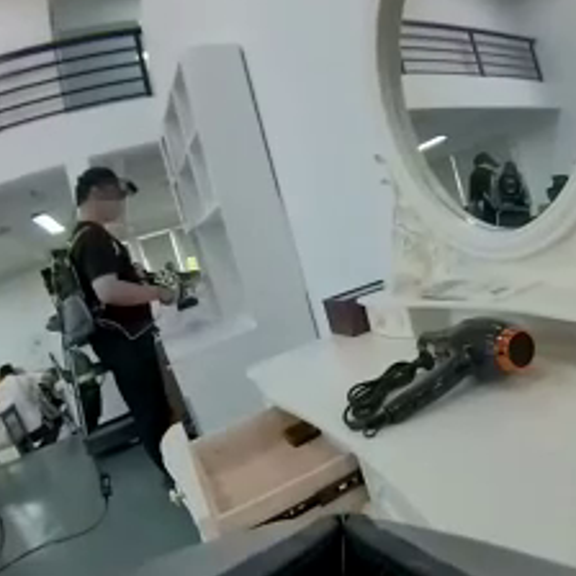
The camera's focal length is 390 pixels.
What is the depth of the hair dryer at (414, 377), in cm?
51.0
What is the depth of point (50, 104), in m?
2.748
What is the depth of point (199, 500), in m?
0.490
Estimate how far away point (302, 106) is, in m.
1.116
